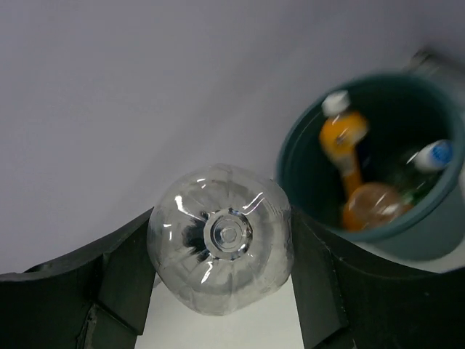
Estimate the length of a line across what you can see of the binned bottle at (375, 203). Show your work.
Physical size ≈ 8.2 cm
Opposite edges: (343, 223), (396, 191)
Size in pixels = √((396 - 343)² + (223 - 191)²) = 62 px
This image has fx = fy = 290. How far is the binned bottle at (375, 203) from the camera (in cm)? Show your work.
Depth = focal length × physical size / size in pixels = 290 × 8.2 / 62 = 38.4 cm
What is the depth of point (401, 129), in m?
0.417
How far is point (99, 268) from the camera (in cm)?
7.8
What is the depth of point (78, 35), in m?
0.476
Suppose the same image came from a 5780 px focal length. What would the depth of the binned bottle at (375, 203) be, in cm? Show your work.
Depth = focal length × physical size / size in pixels = 5780 × 8.2 / 62 = 764.5 cm
